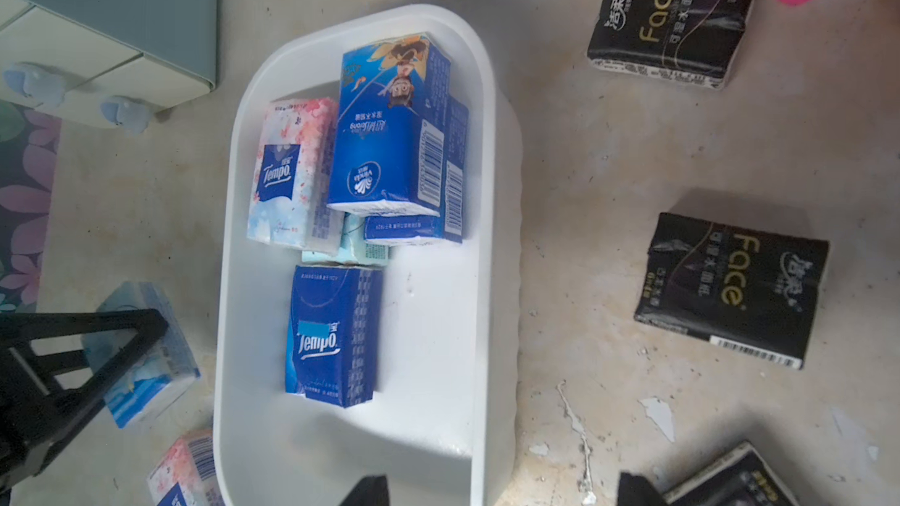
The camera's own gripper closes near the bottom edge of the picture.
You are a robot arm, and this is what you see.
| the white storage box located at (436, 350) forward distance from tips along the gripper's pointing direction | 13.3 centimeters |
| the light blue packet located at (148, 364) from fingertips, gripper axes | 20.7 centimeters left, 7.6 centimeters down, 13.7 centimeters forward |
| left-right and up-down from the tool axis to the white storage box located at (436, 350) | 2.9 centimeters left, 6.1 centimeters down |
